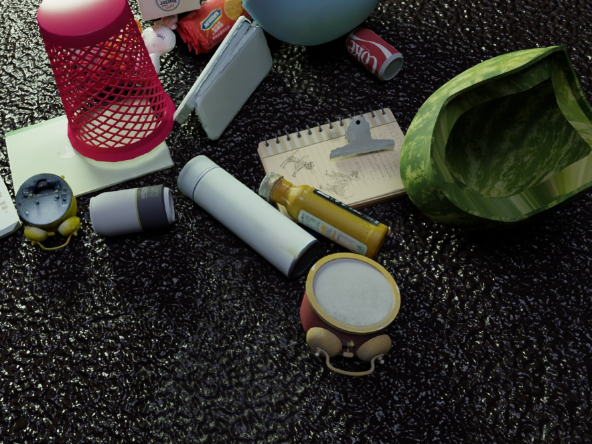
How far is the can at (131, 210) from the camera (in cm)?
90.5
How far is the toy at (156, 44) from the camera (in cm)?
107.6
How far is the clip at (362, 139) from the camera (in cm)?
93.5
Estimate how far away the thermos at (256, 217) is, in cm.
88.4
